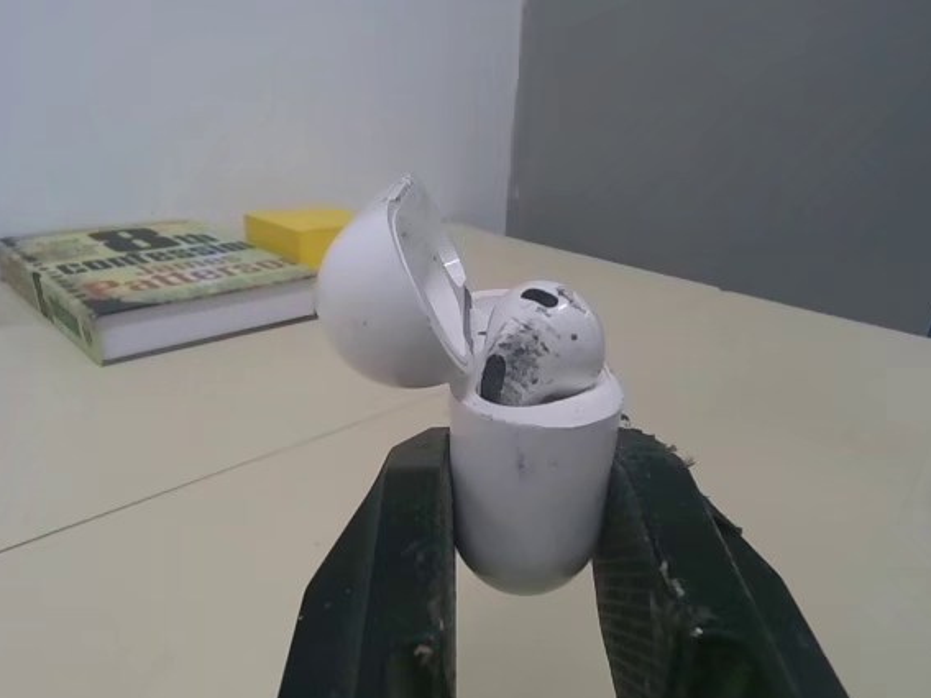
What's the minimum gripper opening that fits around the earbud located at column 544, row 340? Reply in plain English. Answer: In reality, the earbud located at column 544, row 340 is 1.3 centimeters wide.
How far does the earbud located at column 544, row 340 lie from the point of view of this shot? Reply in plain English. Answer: The camera depth at the earbud located at column 544, row 340 is 7.1 centimeters.
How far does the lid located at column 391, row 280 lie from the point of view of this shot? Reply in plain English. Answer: Measured from the camera, the lid located at column 391, row 280 is 6.7 centimeters away.
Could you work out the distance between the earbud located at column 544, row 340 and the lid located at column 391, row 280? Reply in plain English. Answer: The segment joining the earbud located at column 544, row 340 and the lid located at column 391, row 280 has a length of 1.8 centimeters.
